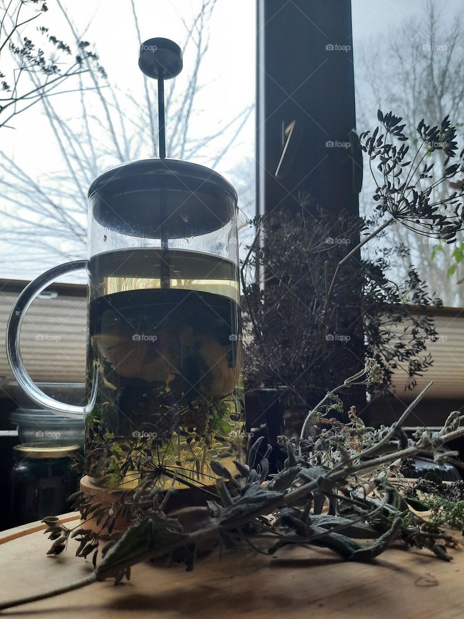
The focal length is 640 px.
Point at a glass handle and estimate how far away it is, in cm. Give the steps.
Position in the image: (16, 349)
Opposite edges: (33, 280), (50, 410)
Apparent size = sqrt((50 - 33)**2 + (410 - 280)**2) = 131 px
Actual size ~ 8.8 cm
Depth = focal length * actual size / apparent size = 640 * 8.8 / 131 = 43.0 cm
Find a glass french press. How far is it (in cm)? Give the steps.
Position in the image: (155, 317)
Opposite edges: (158, 484), (161, 38)
Apparent size = sqrt((161 - 158)**2 + (484 - 38)**2) = 446 px
Actual size ~ 26.8 cm
Depth = focal length * actual size / apparent size = 640 * 26.8 / 446 = 38.5 cm
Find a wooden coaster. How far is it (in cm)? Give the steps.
Position in the image: (106, 501)
Opposite edges: (88, 475), (115, 532)
Apparent size = sqrt((115 - 88)**2 + (532 - 475)**2) = 63 px
Actual size ~ 3.6 cm
Depth = focal length * actual size / apparent size = 640 * 3.6 / 63 = 36.6 cm
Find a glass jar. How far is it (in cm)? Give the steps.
Position in the image: (41, 481)
Opposite edges: (22, 523), (57, 447)
Apparent size = sqrt((57 - 22)**2 + (523 - 447)**2) = 84 px
Actual size ~ 7.3 cm
Depth = focal length * actual size / apparent size = 640 * 7.3 / 84 = 55.6 cm
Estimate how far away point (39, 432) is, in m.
0.567
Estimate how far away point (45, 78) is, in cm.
70.0
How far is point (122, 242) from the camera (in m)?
0.420
